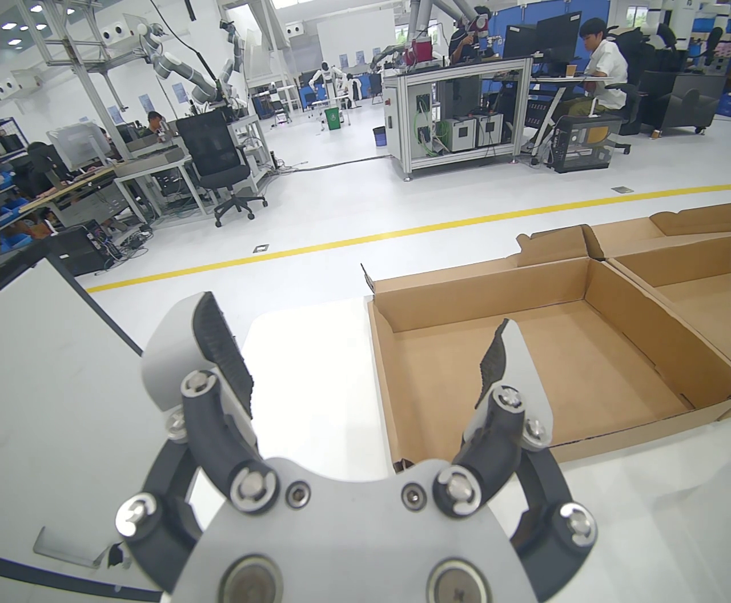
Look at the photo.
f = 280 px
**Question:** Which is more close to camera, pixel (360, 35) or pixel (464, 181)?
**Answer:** Pixel (464, 181).

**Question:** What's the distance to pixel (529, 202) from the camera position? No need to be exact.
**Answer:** 7 ft.

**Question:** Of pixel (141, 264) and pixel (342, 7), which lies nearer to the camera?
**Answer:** Pixel (141, 264).

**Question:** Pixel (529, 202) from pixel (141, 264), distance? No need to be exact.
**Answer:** 11 ft.

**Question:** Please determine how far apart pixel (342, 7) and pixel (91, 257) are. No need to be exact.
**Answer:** 20 ft.

